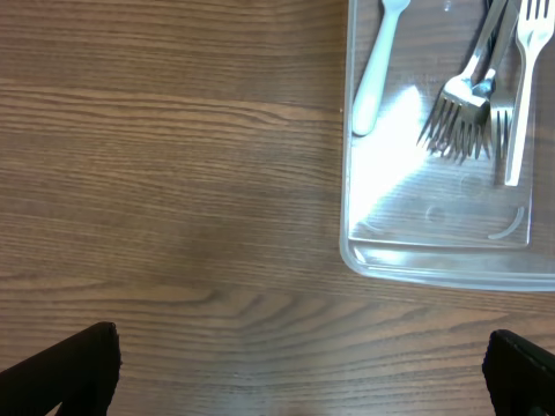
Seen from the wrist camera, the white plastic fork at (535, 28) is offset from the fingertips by 19.2 cm right.
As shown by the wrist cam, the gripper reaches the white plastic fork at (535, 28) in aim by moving up.
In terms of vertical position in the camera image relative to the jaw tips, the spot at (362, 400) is further down.
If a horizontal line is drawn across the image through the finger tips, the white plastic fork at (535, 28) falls above it.
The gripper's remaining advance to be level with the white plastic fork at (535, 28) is 27.4 cm.
